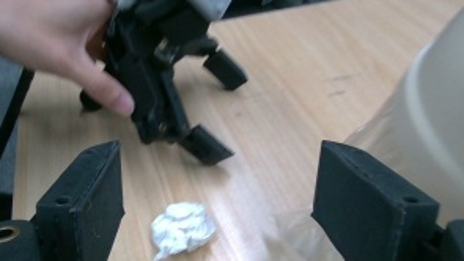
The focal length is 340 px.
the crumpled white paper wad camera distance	219 mm
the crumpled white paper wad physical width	41 mm
